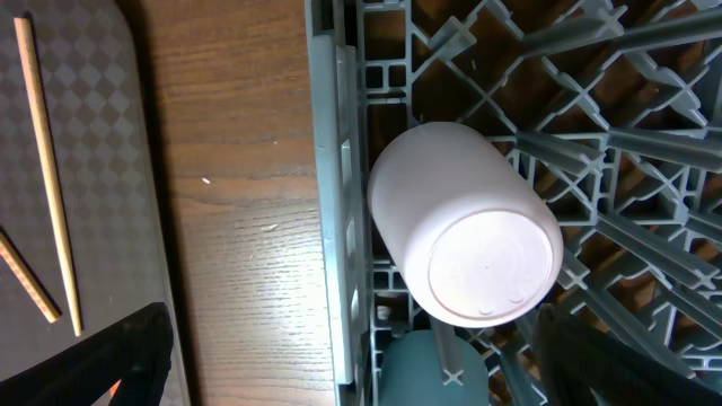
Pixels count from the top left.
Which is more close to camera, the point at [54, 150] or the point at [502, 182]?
The nearer one is the point at [502, 182].
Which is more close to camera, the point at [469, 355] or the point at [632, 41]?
The nearer one is the point at [632, 41].
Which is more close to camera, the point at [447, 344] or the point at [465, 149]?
The nearer one is the point at [465, 149].
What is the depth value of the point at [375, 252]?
Looks like 0.260 metres.
